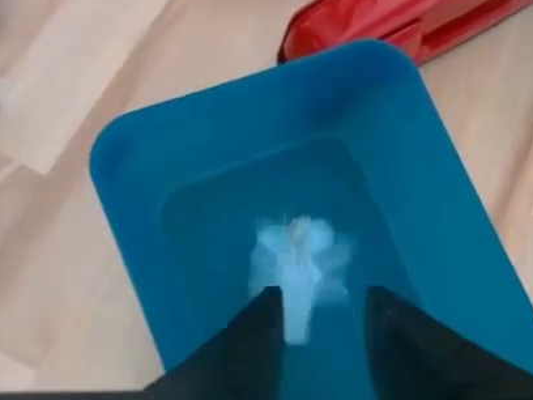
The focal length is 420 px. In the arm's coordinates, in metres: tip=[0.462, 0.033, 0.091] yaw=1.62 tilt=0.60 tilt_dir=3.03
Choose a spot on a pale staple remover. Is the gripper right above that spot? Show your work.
Pale staple remover: pixel (297, 266)
Going straight down, the gripper lands at: (285, 316)
Error right in the image ~ 0.006 m
Error up in the image ~ 0.025 m
Image right, in the arm's axes = (cos(yaw), sin(yaw)) = (cos(1.62), sin(1.62)) = (-0.049, 0.999)
Image up, in the arm's axes = (-sin(yaw), cos(yaw)) = (-0.999, -0.049)
Move = error right * image right + error up * image up = 0.006 * (-0.049, 0.999) + 0.025 * (-0.999, -0.049) = (-0.025, 0.005) m
New position = tip + move = (0.462, 0.033) + (-0.025, 0.005) = (0.437, 0.038) m
Length of the move = sqrt((-0.025)**2 + 0.005**2) = 0.025 m
Lined up (within 0.02 m)? 0.025 >= 0.02, so no
